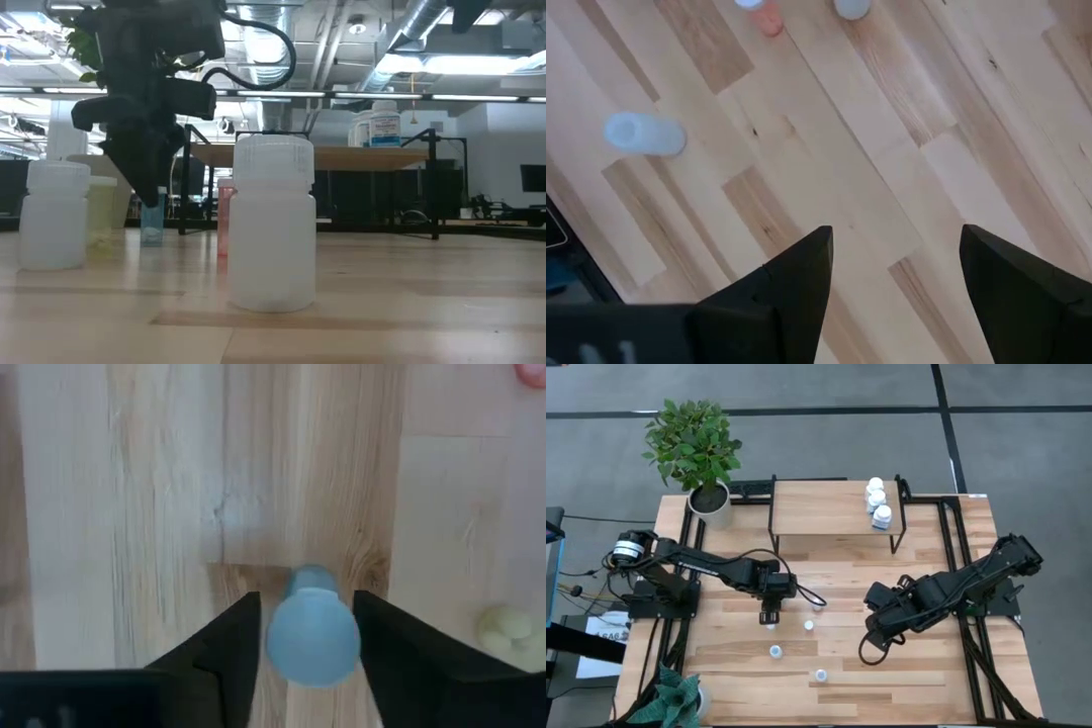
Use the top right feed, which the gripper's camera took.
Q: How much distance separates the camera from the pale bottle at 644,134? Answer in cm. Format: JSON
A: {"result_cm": 25.1}
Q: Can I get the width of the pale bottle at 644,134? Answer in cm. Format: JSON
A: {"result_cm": 3.1}
